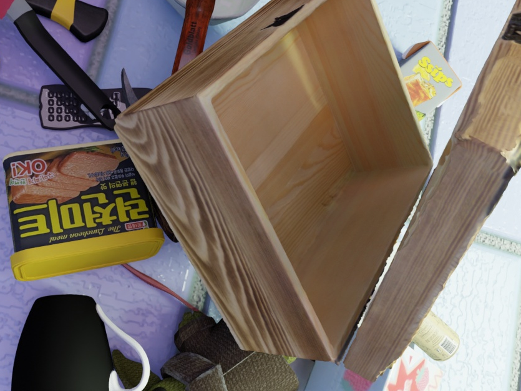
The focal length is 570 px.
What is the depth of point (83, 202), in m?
0.486
